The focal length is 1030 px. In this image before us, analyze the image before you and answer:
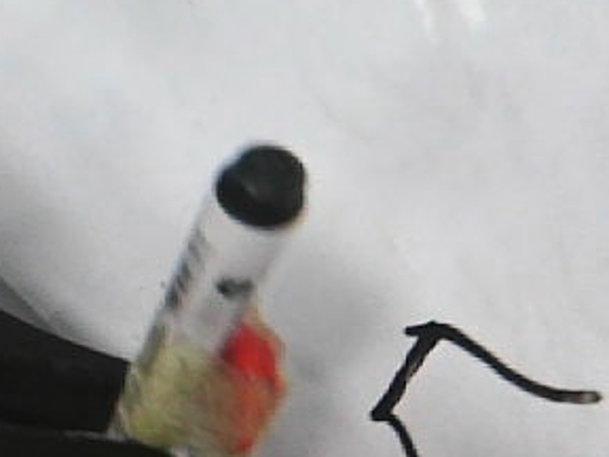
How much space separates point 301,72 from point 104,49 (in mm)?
76

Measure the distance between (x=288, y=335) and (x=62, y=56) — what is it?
0.122m

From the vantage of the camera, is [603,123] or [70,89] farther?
[70,89]

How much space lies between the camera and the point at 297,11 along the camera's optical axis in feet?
0.905

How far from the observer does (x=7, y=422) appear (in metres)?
0.220

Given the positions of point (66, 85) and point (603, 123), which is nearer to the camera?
point (603, 123)

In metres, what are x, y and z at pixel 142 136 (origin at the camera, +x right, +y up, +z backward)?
(-0.049, 0.028, -0.310)

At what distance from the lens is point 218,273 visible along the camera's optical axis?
0.190 metres

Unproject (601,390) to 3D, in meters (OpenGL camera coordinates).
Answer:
(0.066, -0.036, -0.232)

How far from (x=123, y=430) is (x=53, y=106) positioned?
14.0cm

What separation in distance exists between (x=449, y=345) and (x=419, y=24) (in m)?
0.078

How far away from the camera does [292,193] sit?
178 millimetres

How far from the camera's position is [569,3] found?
0.232m

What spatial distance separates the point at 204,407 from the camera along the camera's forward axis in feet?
0.715

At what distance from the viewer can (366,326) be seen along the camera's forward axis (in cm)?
26.8

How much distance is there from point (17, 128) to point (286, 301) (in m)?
0.125

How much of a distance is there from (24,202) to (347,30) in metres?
0.139

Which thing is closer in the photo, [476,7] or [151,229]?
[476,7]

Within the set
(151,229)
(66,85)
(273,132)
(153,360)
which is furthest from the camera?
(66,85)

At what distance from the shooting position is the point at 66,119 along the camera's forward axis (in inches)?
13.06

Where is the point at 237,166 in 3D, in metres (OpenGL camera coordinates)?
(-0.012, 0.011, -0.180)

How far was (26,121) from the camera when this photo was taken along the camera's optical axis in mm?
345

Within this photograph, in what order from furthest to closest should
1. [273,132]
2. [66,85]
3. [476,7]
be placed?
[66,85], [273,132], [476,7]
